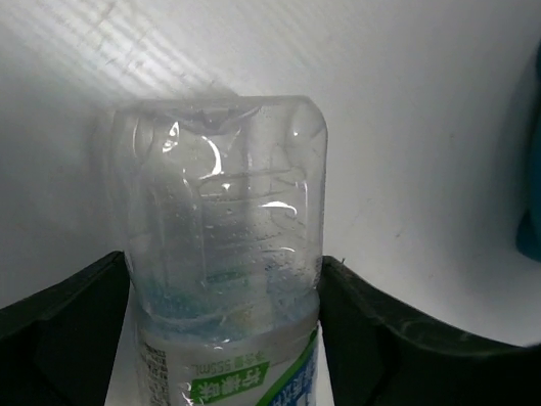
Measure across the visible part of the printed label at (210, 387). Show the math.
True span ~ 5.9 cm
Opposite edges: (145, 387), (314, 387)
Span in pixels = 314 - 145 = 169 px
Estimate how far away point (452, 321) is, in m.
0.26
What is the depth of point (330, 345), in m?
0.12
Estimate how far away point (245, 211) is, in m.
0.14
